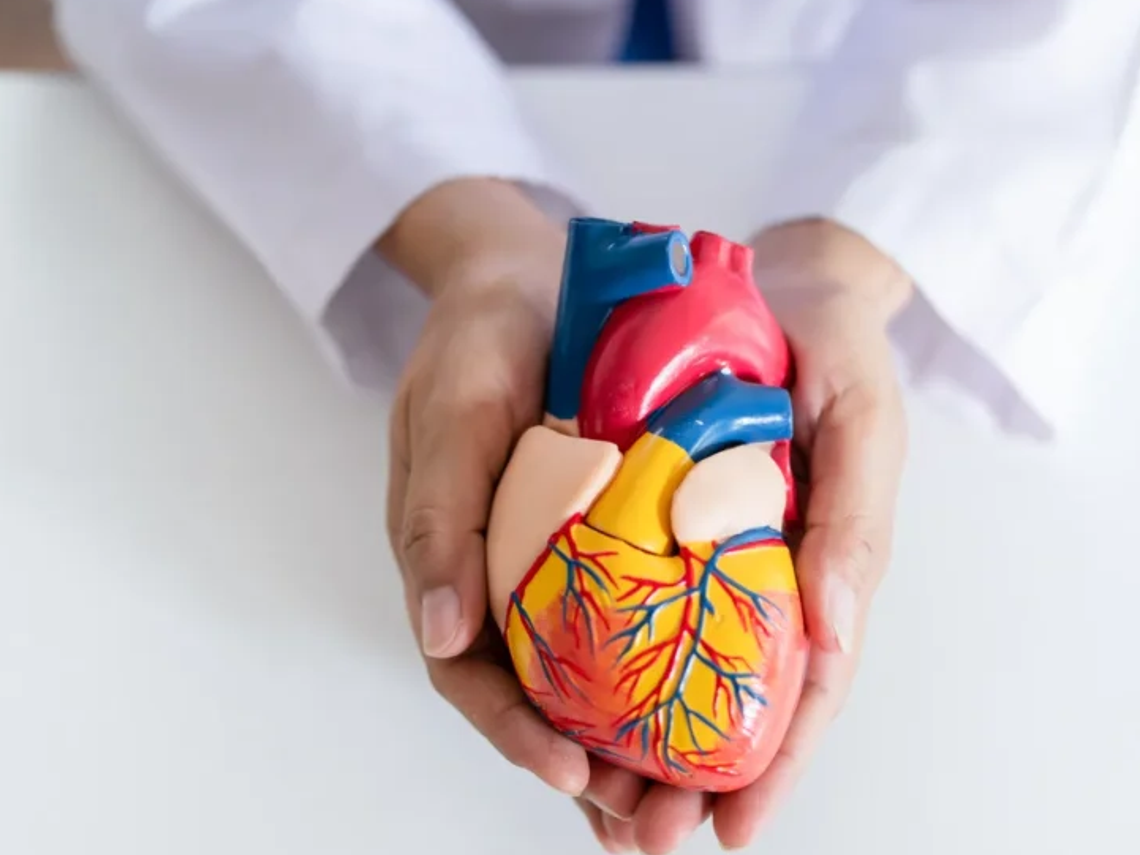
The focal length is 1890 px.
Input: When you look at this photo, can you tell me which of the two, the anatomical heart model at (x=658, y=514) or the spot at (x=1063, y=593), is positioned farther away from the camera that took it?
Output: The spot at (x=1063, y=593).
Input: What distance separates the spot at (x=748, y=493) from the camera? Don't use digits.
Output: Forty-five centimetres.
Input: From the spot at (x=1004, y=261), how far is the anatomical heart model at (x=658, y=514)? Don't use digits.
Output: Nineteen centimetres.
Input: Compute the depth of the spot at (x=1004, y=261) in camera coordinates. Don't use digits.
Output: Fifty-eight centimetres.
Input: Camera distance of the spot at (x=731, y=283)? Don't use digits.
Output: Forty-six centimetres.
